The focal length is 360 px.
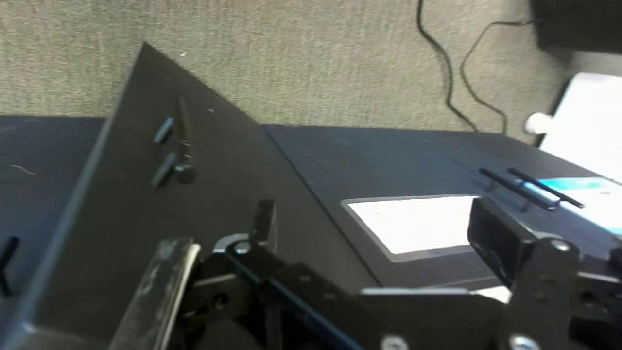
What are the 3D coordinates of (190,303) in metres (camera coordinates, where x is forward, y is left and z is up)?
(0.095, 0.032, -0.034)

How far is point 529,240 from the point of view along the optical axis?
12.4 centimetres

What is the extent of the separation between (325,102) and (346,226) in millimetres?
607

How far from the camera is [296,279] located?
0.300ft

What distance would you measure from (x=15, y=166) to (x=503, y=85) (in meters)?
1.315

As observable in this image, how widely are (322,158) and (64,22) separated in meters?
0.623

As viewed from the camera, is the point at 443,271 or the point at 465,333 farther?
the point at 443,271

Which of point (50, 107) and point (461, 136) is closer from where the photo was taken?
point (50, 107)

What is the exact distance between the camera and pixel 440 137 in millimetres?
1098

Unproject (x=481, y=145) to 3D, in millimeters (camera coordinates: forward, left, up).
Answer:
(1083, -519, 93)

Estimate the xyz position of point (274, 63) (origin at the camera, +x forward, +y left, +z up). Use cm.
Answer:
(94.3, 9.7, 29.8)

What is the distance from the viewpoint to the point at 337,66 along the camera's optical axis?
100.2 cm

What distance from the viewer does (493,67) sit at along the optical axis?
1162 mm

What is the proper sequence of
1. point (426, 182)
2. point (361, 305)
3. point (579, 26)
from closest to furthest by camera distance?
point (361, 305) < point (426, 182) < point (579, 26)

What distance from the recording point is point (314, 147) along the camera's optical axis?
0.825 metres

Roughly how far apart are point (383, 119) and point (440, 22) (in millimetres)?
319

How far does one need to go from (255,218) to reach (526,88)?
138.6 centimetres

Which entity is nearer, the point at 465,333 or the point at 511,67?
the point at 465,333

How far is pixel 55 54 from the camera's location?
2.558 ft

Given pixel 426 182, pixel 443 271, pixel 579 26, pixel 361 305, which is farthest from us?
pixel 579 26

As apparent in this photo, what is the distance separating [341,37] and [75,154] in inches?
27.53

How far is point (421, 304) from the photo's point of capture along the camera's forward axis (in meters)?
0.091

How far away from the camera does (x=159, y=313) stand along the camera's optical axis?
8.6 centimetres
